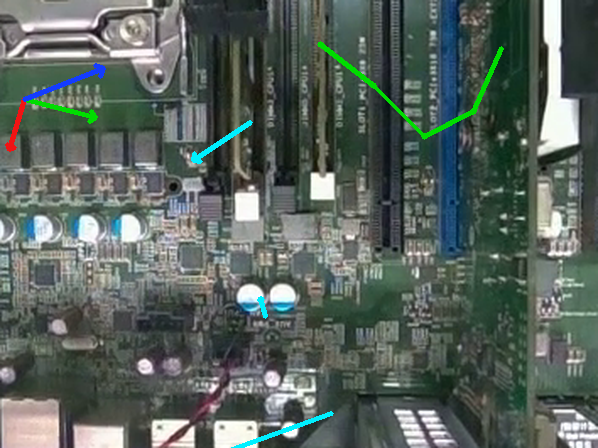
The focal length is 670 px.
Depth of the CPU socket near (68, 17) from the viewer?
19.6 cm.
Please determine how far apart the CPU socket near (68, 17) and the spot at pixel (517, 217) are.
The distance is about 14.0 cm.
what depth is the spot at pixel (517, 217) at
Roughly 13.5 cm from the viewpoint.
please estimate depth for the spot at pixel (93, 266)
The depth is 20.2 cm.
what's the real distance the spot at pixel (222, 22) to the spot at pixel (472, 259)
Approximately 8.3 cm.
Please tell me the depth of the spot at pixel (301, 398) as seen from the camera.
Somewhere near 20.0 cm.
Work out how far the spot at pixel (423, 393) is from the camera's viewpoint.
Approximately 19.9 cm.
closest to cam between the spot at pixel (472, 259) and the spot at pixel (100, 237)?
It's the spot at pixel (472, 259).
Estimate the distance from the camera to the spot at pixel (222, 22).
Looks like 15.2 cm.
